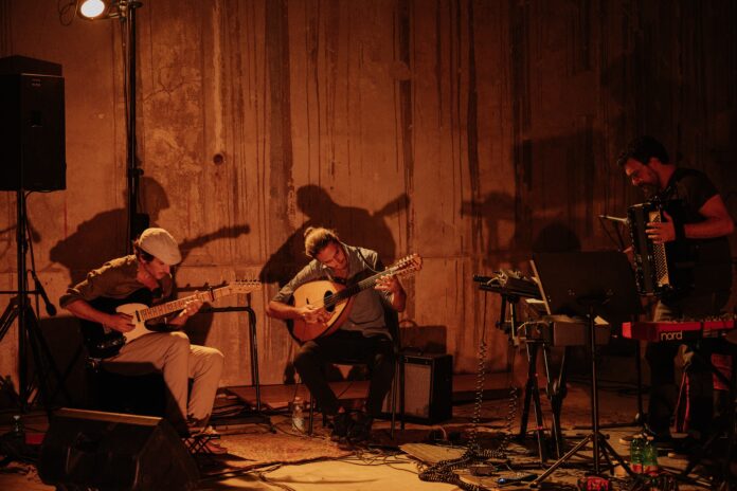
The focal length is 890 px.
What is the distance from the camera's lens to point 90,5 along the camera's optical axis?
6273 millimetres

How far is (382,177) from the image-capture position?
760 centimetres

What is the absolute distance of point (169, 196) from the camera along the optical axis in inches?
277

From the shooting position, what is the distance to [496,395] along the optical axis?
22.9ft

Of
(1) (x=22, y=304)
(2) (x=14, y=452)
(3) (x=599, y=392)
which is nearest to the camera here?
(2) (x=14, y=452)

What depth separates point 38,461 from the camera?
3.95 metres

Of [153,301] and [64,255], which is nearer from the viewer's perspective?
[153,301]

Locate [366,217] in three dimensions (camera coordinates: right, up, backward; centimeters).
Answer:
(-1, 24, -755)

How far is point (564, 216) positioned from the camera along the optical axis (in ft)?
26.8

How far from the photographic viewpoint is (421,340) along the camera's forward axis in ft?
25.3

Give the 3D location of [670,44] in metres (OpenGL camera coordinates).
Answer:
(2.89, 1.92, -8.48)

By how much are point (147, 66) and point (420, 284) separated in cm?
289

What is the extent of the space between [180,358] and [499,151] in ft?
12.4

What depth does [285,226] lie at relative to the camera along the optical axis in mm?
7305

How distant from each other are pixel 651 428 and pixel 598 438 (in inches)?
41.6

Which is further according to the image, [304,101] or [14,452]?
[304,101]

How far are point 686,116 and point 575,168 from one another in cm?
133

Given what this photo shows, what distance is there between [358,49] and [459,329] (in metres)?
2.58

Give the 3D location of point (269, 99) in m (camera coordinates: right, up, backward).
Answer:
(-0.81, 1.19, -7.26)

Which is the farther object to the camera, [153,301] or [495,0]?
[495,0]

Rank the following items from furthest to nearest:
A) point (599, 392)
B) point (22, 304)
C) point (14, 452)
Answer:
point (599, 392) > point (22, 304) > point (14, 452)

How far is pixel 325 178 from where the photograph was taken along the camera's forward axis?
743cm

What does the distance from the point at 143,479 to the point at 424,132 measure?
15.4 feet
